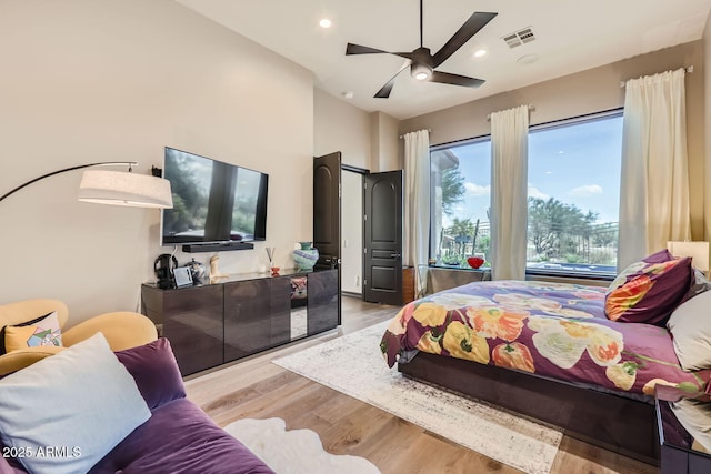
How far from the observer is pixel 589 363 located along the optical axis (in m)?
1.89

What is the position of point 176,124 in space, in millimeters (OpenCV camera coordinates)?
(-1711, -1070, 3178)

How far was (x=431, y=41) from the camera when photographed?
3.80 meters

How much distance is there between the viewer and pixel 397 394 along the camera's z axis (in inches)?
101

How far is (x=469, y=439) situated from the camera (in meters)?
2.01

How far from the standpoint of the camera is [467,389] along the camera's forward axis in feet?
8.05

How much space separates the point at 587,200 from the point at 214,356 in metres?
4.96

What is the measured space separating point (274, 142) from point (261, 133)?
20cm

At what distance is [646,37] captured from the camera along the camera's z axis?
12.1ft

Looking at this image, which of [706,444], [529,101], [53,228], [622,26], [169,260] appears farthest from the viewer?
[529,101]

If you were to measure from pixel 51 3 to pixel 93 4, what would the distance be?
28 centimetres

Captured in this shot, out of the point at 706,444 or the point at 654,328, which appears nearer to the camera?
the point at 706,444

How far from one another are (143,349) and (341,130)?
14.7 feet

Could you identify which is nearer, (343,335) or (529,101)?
(343,335)

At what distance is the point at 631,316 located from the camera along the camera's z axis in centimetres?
211

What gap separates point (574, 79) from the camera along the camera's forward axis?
14.8 ft

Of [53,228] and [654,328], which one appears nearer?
[654,328]

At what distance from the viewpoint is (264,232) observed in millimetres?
3920

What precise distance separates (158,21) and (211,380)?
10.7 feet

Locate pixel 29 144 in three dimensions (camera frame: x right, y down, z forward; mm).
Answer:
(-2345, -663, 2396)

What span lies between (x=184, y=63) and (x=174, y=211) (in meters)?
1.50

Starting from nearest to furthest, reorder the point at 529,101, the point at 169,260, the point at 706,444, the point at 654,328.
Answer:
the point at 706,444 < the point at 654,328 < the point at 169,260 < the point at 529,101

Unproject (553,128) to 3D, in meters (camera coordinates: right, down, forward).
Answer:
(2.85, -1.56, 4.79)
